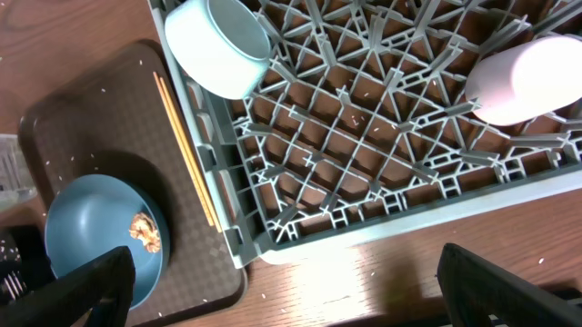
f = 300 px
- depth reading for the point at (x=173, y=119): 16.8 in
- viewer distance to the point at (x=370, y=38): 12.9 in
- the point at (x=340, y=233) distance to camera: 14.3 in
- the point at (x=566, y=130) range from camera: 12.1 in
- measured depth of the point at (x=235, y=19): 12.0 in
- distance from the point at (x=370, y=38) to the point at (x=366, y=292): 12.3 in
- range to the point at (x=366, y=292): 15.1 in
